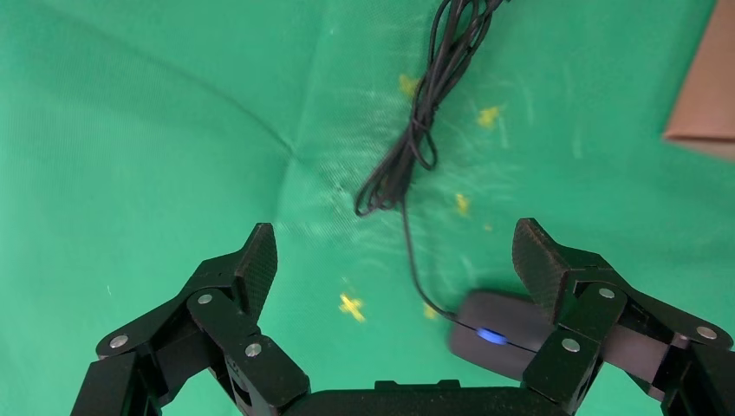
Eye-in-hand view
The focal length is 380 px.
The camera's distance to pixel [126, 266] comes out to 21.9 cm.
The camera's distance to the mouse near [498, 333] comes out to 27.7 cm.
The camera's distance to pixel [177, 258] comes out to 22.5 cm.
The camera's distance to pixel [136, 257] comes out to 21.9 cm.
